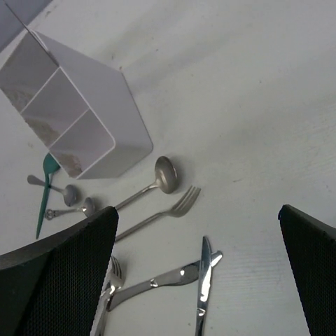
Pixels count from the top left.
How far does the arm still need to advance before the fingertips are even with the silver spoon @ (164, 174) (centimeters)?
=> 14 centimeters
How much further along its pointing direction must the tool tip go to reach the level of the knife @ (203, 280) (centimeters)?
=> 3 centimeters
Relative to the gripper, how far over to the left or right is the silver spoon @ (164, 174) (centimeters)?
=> 4 centimeters to the left
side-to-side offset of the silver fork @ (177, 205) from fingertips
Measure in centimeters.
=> 3 centimeters to the left
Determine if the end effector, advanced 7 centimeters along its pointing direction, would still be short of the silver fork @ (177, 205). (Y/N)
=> Y
